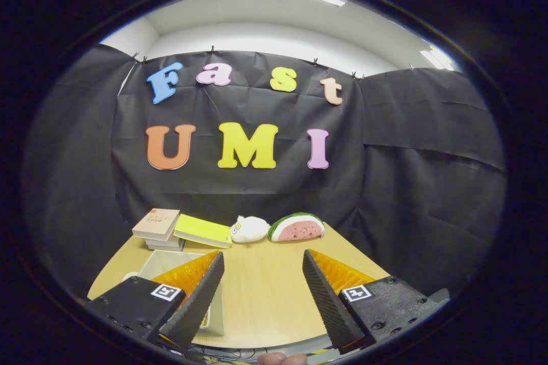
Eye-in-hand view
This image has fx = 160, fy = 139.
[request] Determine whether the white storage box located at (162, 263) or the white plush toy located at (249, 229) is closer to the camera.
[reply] white storage box
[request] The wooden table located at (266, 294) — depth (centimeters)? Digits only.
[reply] 40.4
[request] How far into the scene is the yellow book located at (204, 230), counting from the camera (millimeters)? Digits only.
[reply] 680
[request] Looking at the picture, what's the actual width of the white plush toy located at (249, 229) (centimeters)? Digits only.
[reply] 19.7
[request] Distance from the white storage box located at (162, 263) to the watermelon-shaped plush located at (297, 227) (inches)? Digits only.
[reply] 24.7
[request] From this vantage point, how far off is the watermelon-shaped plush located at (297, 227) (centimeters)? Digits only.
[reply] 78.1
